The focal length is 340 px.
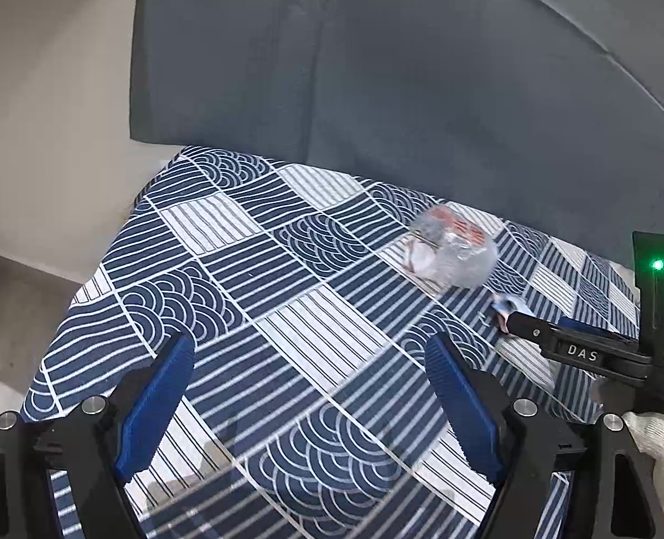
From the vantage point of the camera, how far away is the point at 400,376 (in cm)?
23.6

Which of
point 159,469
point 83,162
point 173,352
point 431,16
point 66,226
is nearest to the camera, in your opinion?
point 173,352

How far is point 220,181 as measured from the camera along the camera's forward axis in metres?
0.35

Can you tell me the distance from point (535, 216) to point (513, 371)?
296 millimetres

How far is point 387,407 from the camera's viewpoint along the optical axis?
0.704 ft

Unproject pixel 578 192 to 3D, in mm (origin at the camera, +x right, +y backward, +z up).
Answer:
(386, -421, 112)

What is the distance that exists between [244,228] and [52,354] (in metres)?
0.20

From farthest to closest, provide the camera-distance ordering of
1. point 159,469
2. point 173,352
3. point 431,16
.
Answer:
point 431,16 → point 159,469 → point 173,352

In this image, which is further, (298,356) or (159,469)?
(298,356)

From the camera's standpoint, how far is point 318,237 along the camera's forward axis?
323 millimetres

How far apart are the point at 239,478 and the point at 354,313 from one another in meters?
0.15

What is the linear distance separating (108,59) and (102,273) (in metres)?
0.29

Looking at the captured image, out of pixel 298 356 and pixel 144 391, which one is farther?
pixel 298 356

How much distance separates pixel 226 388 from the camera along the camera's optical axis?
19.3 centimetres

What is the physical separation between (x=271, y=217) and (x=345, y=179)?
0.391ft

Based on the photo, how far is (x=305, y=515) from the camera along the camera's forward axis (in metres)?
0.15

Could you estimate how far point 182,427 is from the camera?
0.543ft

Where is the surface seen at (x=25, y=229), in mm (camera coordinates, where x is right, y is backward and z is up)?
(-605, -469, 68)

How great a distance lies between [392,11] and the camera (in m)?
0.28

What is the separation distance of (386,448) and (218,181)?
30.1 centimetres

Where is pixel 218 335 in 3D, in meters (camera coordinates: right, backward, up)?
(-0.076, -0.218, -0.045)

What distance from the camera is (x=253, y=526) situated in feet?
0.45

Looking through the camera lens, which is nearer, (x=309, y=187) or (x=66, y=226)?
(x=309, y=187)
